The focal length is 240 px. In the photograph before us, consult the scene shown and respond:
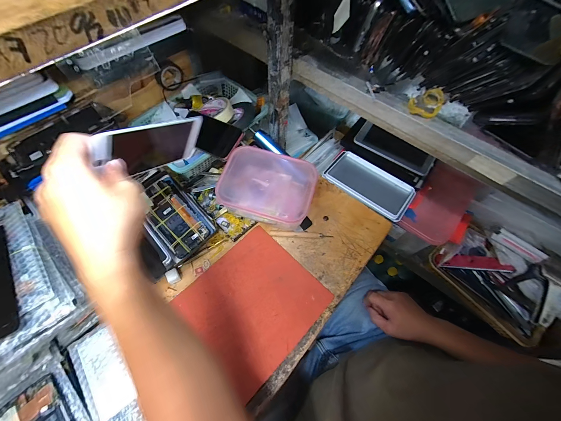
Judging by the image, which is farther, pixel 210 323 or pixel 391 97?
pixel 210 323

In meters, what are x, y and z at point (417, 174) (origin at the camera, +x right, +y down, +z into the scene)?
(0.302, -0.080, 0.532)

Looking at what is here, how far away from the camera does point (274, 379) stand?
1.212 ft

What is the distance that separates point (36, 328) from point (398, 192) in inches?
25.26

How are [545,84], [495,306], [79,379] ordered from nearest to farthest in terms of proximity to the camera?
[545,84]
[79,379]
[495,306]

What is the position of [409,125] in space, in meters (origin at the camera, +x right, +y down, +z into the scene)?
(0.179, -0.118, 0.335)

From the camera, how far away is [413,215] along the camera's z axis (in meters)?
0.546

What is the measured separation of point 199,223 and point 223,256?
7.8cm

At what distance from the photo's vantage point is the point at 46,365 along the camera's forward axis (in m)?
0.354

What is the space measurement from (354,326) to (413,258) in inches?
10.71

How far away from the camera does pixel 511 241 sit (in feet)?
1.696

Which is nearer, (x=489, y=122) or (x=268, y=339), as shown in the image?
(x=489, y=122)

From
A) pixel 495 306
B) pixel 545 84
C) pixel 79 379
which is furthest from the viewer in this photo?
pixel 495 306

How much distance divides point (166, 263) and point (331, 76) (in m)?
0.399

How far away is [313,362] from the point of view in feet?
1.715

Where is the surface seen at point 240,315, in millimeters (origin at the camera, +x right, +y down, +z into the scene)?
(-67, 177, 407)

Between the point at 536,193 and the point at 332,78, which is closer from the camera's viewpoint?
the point at 536,193

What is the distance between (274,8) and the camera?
1.041 ft

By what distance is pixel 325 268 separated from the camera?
0.454 meters

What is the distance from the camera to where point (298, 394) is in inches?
19.53

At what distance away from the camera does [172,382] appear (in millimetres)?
230

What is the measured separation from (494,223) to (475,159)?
1.091ft

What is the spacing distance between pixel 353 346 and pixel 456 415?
251 millimetres
